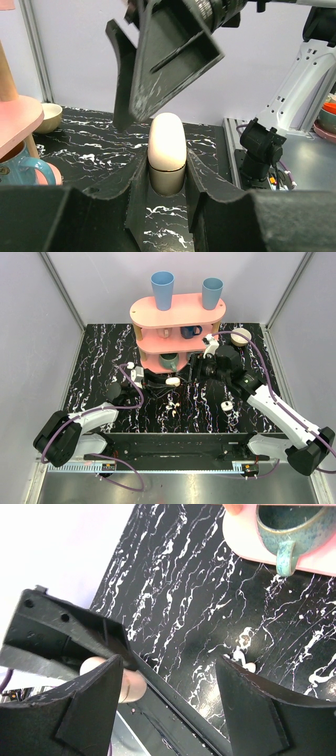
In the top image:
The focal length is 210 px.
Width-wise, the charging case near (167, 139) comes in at 2.2 centimetres.
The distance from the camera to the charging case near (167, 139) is 11.6 centimetres.
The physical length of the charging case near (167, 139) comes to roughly 5.2 centimetres.
